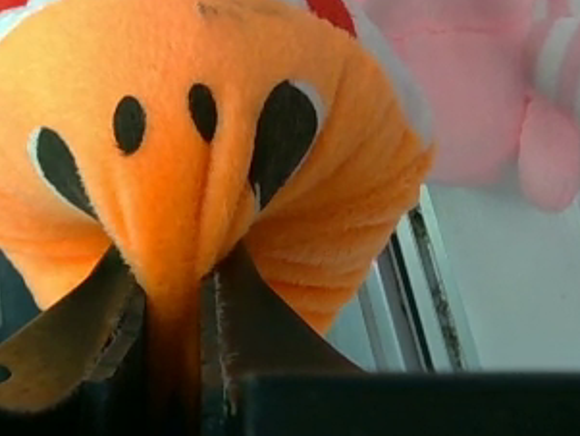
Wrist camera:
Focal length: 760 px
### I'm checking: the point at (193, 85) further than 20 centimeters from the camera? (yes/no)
no

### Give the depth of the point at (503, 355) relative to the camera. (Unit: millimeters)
387 millimeters

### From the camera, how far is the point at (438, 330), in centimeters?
41.2 centimeters

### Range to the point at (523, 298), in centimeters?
38.1 centimeters

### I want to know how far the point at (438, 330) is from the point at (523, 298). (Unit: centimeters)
5.1 centimeters

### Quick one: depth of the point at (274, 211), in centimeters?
13.0 centimeters

